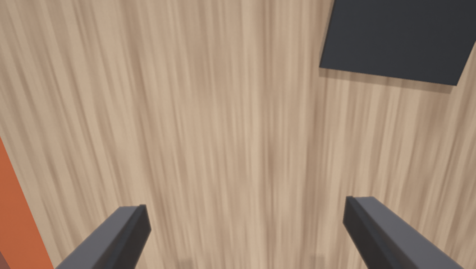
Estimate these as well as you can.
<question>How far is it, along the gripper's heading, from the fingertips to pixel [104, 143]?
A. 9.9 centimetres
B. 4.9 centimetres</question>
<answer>B</answer>
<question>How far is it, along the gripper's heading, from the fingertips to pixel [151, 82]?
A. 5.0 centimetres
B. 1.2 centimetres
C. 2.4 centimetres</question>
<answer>A</answer>
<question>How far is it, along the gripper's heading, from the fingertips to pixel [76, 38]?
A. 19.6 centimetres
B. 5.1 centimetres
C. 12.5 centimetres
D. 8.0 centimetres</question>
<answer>B</answer>
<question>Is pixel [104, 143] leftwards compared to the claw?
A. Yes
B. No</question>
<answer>A</answer>
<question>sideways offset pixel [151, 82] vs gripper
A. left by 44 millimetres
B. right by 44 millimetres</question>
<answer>A</answer>
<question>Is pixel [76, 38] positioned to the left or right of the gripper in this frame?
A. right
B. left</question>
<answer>B</answer>
